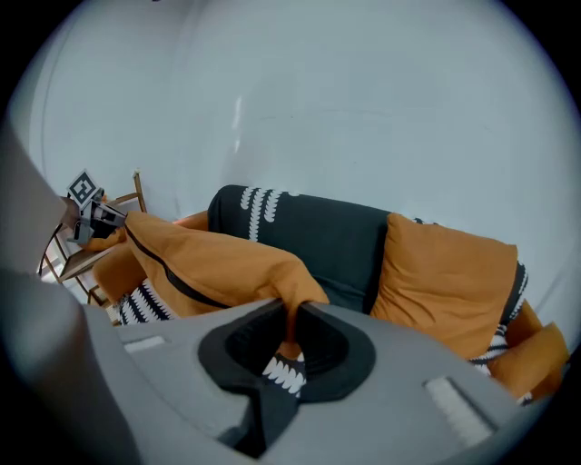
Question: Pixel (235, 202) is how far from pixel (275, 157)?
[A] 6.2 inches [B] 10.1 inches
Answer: B

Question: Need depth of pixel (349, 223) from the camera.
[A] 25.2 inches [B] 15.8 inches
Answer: B

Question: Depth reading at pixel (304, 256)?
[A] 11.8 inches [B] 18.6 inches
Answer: B

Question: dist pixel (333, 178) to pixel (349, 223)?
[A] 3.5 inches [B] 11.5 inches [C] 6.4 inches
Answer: C

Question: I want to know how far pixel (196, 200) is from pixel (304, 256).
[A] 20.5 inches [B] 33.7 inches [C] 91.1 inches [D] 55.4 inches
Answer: B

